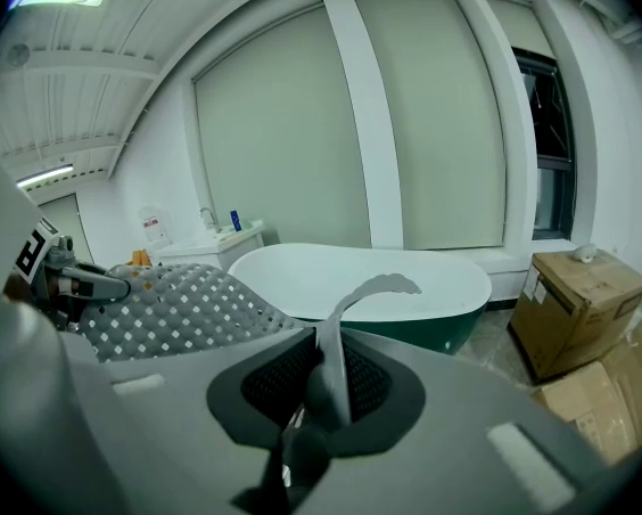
**Question:** Estimate how far the tub at pixel <360, 271> lies from pixel <438, 253> in the physical scene.
**Answer:** The estimated distance from the tub at pixel <360, 271> to pixel <438, 253> is 42.8 centimetres.

**Question:** Estimate how far pixel <299, 344> lies from pixel <343, 139> in the physical scene.
**Answer:** The estimated distance from pixel <299, 344> to pixel <343, 139> is 114.0 centimetres.

**Question:** Estimate how far pixel <299, 269> lies from pixel <268, 188> in the physical scene.
**Answer:** The estimated distance from pixel <299, 269> to pixel <268, 188> is 65.1 centimetres.

**Question:** Estimate how far pixel <202, 178> lies from pixel <217, 231> in the physical scene.
**Answer:** The estimated distance from pixel <202, 178> to pixel <217, 231> is 54.5 centimetres.

**Question:** Which is farther out, pixel <299, 344> or pixel <202, 178>?
**Answer:** Between pixel <299, 344> and pixel <202, 178>, the one lying at greater depth is pixel <202, 178>.

**Question:** Taking pixel <343, 139> as the reference, how far behind it is pixel <217, 231> in depth?
**Answer:** The extra depth of pixel <217, 231> over pixel <343, 139> is 30.0 centimetres.

